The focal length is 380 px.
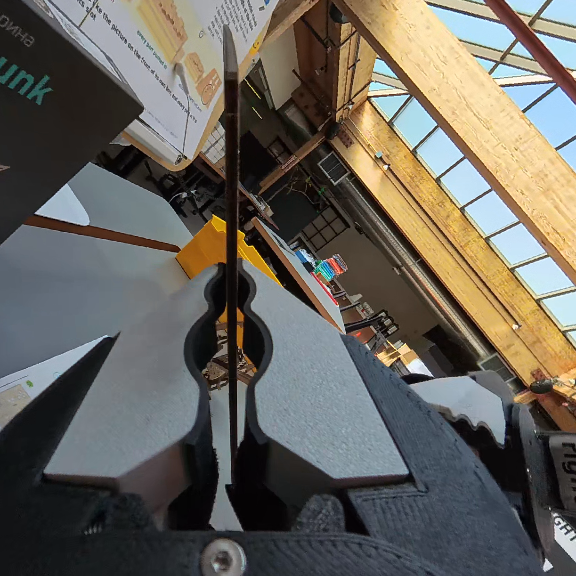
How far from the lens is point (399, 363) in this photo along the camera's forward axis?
4235 mm

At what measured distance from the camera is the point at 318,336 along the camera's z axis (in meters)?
0.10

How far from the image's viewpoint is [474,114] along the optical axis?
4382 millimetres

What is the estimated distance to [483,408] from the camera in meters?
0.19

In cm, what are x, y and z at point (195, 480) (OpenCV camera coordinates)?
(-2.0, 4.0, 7.5)

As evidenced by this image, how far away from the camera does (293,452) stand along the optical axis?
0.07 m

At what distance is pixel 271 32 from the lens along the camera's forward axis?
4468 millimetres

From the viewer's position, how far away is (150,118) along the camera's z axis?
1.166 feet

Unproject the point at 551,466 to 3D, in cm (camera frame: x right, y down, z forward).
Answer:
(15.2, 10.6, 24.7)

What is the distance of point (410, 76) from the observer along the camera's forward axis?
173.60 inches

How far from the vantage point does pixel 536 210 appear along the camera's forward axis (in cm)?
436.7

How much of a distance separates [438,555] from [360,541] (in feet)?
0.04

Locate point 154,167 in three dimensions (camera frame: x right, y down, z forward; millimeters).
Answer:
(-1593, -1393, 4263)
